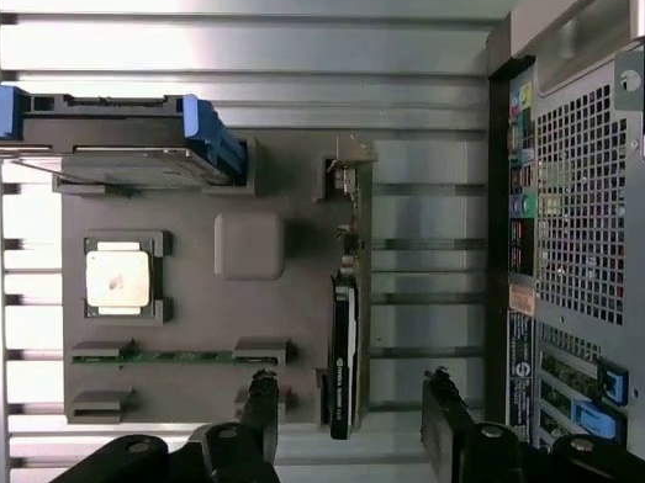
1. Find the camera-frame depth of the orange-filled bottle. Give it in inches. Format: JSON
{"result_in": null}
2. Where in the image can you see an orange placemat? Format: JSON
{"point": null}
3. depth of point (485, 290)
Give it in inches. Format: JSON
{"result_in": 13}
